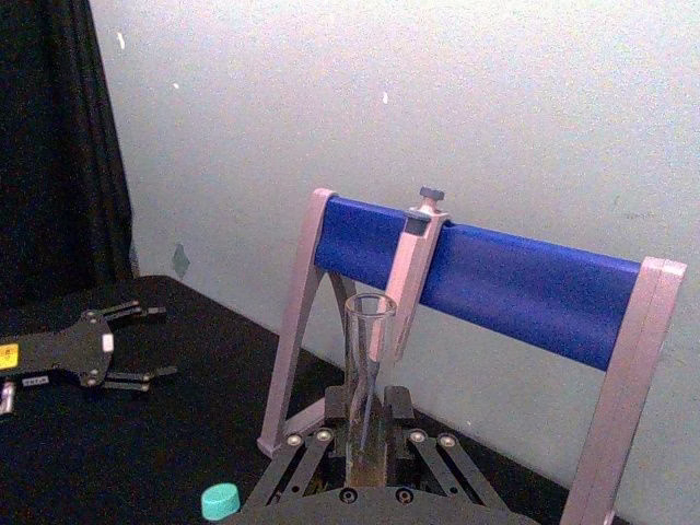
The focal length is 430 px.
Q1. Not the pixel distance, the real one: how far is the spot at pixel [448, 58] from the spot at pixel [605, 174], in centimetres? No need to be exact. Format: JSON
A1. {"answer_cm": 18}

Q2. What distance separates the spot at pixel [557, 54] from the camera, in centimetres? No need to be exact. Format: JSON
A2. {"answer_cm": 35}

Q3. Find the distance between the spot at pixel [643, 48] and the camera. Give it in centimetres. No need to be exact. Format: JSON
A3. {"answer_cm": 31}

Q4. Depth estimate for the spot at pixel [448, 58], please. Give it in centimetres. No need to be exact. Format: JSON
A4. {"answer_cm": 41}

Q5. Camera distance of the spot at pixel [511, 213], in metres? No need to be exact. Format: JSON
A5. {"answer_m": 0.41}

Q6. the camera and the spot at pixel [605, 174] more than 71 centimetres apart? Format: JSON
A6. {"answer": false}

